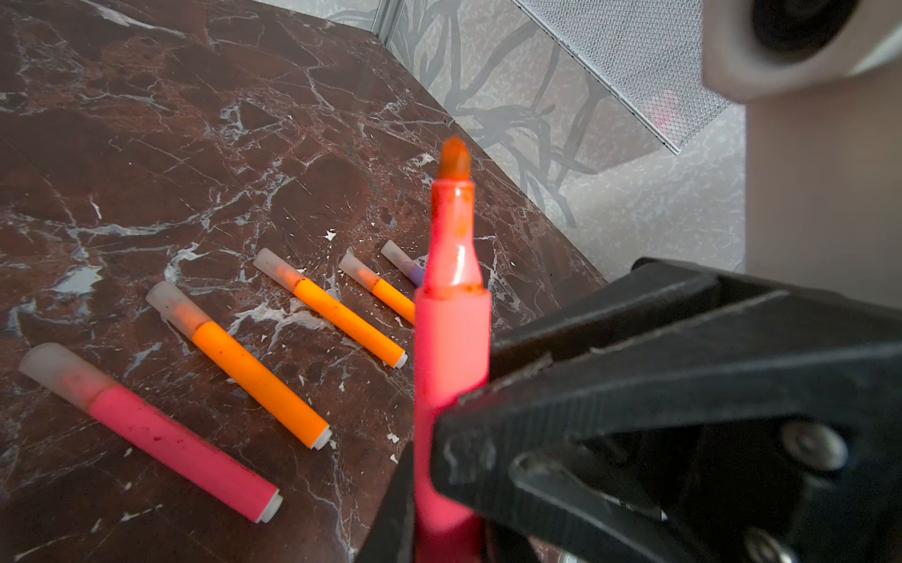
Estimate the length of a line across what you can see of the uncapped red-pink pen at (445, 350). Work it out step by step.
Actual span ≈ 1.5 cm
Endpoints: (414, 350), (489, 351)
Span in pixels = sqrt((489 - 414)^2 + (351 - 350)^2) = 75 px
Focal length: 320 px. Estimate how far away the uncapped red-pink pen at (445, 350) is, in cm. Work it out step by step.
Depth = focal length * actual span / span in pixels = 320 * 1.5 / 75 = 6.4 cm
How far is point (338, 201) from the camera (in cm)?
32.7
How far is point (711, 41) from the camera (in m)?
0.074
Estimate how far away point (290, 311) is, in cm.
23.6
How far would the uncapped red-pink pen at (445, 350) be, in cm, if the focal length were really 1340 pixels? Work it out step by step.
Depth = focal length * actual span / span in pixels = 1340 * 1.5 / 75 = 26.8 cm
